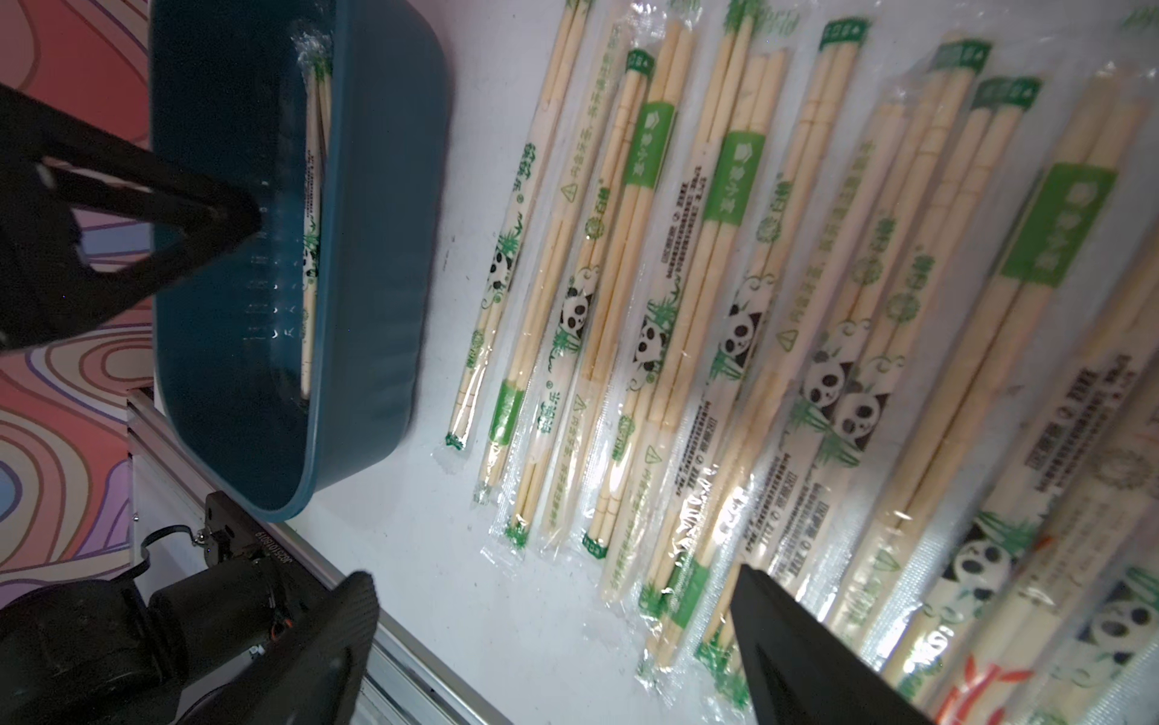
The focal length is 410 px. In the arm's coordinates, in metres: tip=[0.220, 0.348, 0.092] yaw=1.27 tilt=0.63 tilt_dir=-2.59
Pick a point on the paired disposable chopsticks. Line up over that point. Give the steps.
Paired disposable chopsticks: at (728, 188)
Where the gripper would land: (659, 488)
Offset right in the picture ~ 0.023 m
Offset up in the picture ~ 0.105 m
Picture right, in the arm's axes = (cos(yaw), sin(yaw)) = (cos(1.27), sin(1.27)) = (0.296, 0.955)
Picture up, in the arm's axes = (-sin(yaw), cos(yaw)) = (-0.955, 0.296)
Move = offset right * picture right + offset up * picture up = 0.023 * (0.296, 0.955) + 0.105 * (-0.955, 0.296) = (-0.093, 0.053) m
Goal = tip + move = (0.220, 0.348) + (-0.093, 0.053) = (0.127, 0.401) m
Distance to move = sqrt((-0.093)**2 + 0.053**2) = 0.107 m
Lined up before the move (within 0.02 m)? 0.107 >= 0.02, so no
